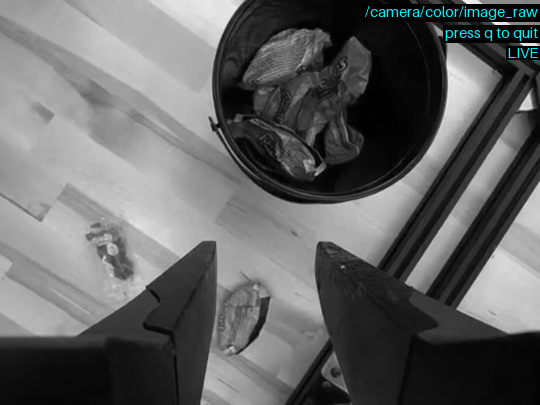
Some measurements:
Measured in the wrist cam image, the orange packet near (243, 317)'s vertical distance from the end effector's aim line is 16 centimeters down.
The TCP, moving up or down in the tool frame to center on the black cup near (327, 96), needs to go 3 centimeters up.
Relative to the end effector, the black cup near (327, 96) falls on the right.
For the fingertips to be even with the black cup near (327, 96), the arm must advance 20 centimeters.
